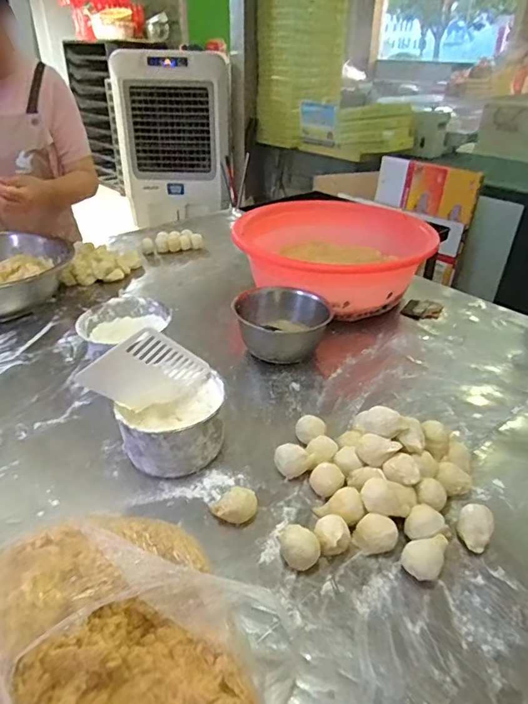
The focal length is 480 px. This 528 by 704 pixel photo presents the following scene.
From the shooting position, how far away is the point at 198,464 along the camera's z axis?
0.629 m

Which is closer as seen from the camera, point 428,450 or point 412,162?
point 428,450

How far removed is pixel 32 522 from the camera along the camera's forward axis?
1.870 feet

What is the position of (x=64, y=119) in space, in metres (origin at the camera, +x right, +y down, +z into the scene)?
(-0.503, -0.587, 1.224)

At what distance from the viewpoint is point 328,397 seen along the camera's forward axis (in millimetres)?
786

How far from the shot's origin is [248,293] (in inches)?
34.89

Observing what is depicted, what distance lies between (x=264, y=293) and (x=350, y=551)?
0.489 m

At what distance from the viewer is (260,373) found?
0.836 metres

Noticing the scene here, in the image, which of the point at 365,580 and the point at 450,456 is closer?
the point at 365,580

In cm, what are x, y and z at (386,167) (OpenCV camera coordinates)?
(65.5, -98.5, 258.3)

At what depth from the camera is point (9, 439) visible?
27.01 inches

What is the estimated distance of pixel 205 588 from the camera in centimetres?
41.9

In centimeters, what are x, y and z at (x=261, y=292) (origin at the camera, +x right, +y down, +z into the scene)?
(-0.5, -11.0, 89.2)

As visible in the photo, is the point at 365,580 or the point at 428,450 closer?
the point at 365,580

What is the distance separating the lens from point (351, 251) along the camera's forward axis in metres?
1.192

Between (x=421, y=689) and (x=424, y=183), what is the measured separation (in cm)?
236.9

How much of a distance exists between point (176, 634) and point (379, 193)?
2.594 metres

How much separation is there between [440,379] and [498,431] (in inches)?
5.51

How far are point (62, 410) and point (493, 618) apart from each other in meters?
0.623

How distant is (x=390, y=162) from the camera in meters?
2.554

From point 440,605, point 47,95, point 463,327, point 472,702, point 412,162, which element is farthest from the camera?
point 412,162

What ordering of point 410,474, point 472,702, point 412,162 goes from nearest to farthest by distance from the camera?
point 472,702, point 410,474, point 412,162

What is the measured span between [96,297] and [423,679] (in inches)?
35.86
